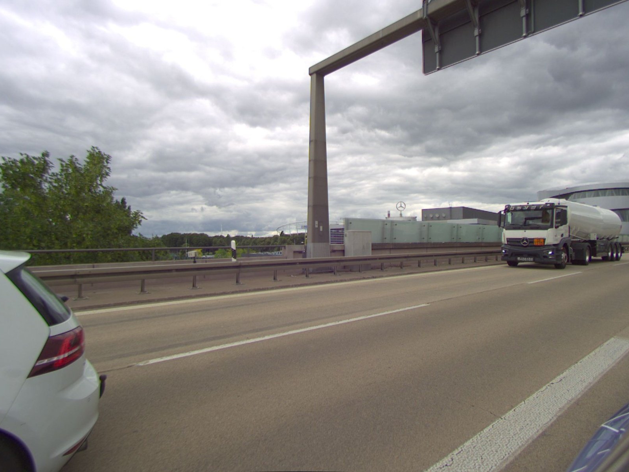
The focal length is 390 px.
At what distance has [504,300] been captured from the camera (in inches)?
351

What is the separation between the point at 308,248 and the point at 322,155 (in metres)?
3.33

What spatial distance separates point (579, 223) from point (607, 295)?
12420 millimetres

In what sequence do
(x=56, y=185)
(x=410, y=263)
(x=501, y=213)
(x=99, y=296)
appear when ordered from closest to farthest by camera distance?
(x=99, y=296), (x=56, y=185), (x=410, y=263), (x=501, y=213)

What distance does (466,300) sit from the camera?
890cm

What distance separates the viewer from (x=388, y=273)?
46.9ft

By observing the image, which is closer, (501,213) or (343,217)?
(343,217)

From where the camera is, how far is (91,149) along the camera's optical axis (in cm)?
1142

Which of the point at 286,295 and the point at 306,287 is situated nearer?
the point at 286,295

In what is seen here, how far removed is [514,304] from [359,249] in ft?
23.6

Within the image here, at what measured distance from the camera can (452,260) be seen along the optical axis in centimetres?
1915

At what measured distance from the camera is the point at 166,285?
33.6 feet

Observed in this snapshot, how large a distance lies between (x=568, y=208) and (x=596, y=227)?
6.08m

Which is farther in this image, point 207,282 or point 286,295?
point 207,282

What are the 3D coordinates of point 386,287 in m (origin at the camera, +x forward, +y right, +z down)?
(10.94, 1.98, 1.37)

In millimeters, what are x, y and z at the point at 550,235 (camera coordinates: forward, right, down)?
(17647, 10441, -26)

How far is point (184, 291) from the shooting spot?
9.26m

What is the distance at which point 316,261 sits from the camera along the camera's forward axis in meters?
12.7

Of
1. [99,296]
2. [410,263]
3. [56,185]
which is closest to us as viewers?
[99,296]

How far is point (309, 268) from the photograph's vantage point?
12.8 m

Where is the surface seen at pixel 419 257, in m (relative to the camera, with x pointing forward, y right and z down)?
(16.56, 4.38, 0.89)

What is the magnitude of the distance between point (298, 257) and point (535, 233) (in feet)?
37.6

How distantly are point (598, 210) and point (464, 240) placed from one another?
7761 millimetres
